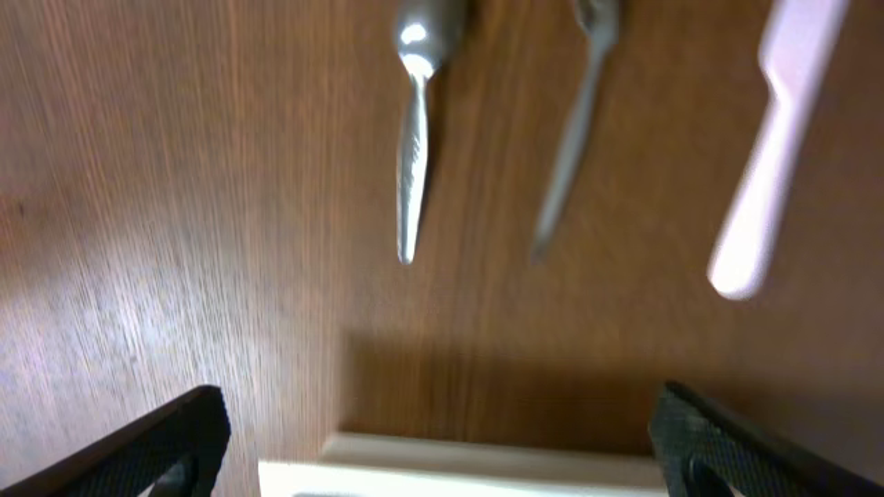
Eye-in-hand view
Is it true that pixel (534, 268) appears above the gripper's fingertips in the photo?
yes
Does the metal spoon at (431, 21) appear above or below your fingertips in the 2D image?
above
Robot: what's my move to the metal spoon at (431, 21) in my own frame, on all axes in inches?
left 0.2, up 3.0 and forward 5.2
